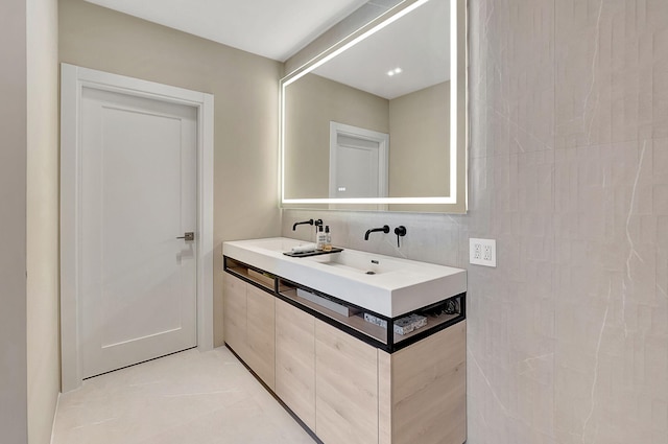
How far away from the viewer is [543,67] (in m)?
1.31

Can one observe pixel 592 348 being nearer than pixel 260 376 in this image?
Yes

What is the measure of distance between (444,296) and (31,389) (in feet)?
5.46

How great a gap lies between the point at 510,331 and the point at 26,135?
80.5 inches

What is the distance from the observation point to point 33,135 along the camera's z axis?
1.23 m

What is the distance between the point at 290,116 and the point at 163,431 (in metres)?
2.49

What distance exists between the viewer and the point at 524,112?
137cm

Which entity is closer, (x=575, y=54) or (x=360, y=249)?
(x=575, y=54)

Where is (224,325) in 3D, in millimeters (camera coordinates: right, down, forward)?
(-956, 905, 2750)

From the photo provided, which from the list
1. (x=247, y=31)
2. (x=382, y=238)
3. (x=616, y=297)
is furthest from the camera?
(x=247, y=31)

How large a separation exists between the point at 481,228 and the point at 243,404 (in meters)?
1.76

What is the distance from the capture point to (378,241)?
2059 millimetres

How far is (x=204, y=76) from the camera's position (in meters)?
2.60

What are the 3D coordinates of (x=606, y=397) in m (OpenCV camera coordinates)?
(1.03, 0.66, 1.18)

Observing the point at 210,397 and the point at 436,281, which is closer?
the point at 436,281

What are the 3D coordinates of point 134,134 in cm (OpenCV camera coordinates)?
(-153, -67, 240)

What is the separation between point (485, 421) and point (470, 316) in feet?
1.62

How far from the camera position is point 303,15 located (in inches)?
89.4

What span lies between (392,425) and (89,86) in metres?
2.74

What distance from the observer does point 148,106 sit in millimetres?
2447

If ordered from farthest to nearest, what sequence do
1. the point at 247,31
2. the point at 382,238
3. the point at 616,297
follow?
the point at 247,31, the point at 382,238, the point at 616,297

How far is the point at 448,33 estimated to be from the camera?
164cm

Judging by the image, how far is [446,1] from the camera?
1636 mm
